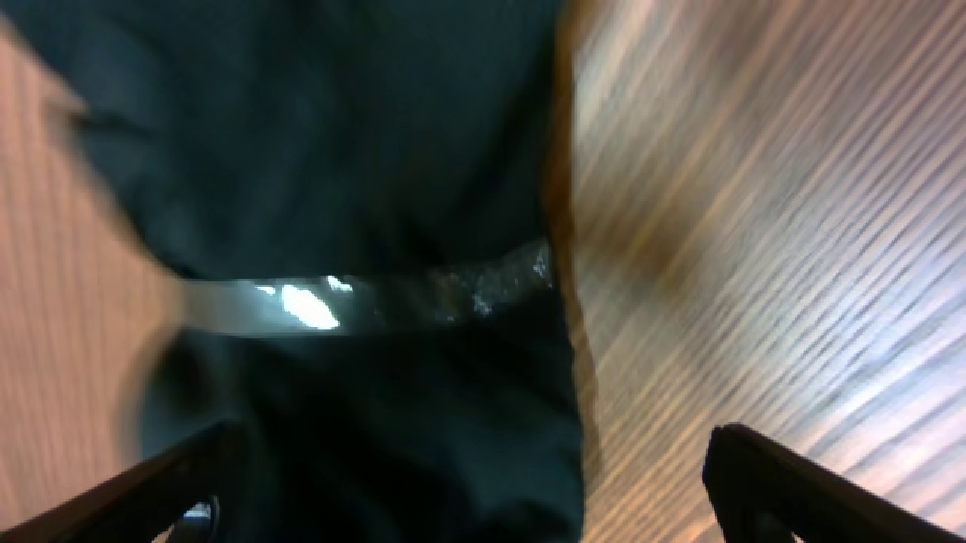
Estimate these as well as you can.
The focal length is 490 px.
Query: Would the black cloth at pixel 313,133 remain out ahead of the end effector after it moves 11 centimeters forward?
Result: Nope.
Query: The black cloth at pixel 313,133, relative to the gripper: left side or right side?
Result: left
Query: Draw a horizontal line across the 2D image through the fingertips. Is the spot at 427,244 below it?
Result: Nope.
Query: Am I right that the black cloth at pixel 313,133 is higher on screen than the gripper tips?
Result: Yep.
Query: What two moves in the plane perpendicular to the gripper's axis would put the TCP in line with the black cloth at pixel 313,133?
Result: Left: 4.4 centimeters / up: 5.0 centimeters.
